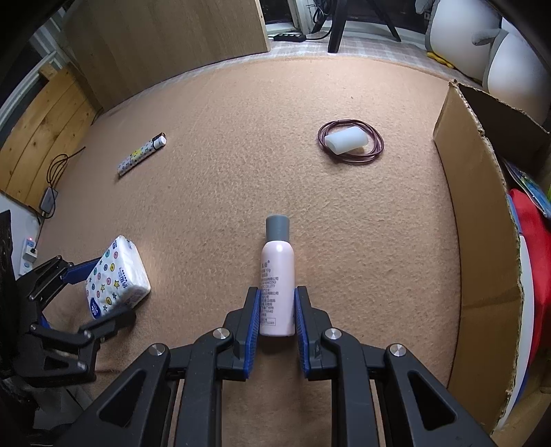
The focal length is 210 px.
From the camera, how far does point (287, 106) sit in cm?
18.5

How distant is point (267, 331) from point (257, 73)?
30.0 centimetres

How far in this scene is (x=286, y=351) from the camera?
0.380 feet

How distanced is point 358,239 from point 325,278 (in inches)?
1.28

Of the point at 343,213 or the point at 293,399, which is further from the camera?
the point at 343,213

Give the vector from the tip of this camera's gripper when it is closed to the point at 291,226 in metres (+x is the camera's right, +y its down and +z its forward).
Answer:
(0.009, -0.044, 0.013)

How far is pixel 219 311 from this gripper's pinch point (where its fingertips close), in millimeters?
42

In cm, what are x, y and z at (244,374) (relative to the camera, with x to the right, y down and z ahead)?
(-1.1, 4.9, 6.4)

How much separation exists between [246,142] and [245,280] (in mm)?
122

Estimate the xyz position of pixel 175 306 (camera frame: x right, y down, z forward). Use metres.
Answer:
(-0.076, 0.052, 0.143)

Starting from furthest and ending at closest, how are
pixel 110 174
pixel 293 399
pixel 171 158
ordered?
pixel 110 174, pixel 171 158, pixel 293 399

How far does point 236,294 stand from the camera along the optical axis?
0.443ft

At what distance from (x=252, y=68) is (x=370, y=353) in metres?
0.347

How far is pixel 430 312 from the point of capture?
104 mm

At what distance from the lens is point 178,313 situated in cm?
14.0

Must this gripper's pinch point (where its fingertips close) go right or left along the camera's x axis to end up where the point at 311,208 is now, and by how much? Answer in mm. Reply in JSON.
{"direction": "right", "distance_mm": 23}

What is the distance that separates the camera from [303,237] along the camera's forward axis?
13.8cm

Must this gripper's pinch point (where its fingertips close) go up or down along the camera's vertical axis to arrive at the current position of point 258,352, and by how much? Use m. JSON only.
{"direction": "down", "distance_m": 0.035}

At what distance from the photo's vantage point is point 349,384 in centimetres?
5.1

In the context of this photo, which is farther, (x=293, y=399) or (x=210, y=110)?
(x=210, y=110)

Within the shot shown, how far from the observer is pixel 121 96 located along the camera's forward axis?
0.356m

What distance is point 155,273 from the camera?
0.514 feet

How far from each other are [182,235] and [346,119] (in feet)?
0.564

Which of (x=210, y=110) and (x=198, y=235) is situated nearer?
(x=198, y=235)

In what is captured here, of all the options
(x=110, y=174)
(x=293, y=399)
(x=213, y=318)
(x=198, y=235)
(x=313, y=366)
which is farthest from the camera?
(x=110, y=174)

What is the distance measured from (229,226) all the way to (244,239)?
0.016 m

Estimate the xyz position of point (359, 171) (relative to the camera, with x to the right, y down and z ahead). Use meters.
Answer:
(0.062, -0.050, 0.144)
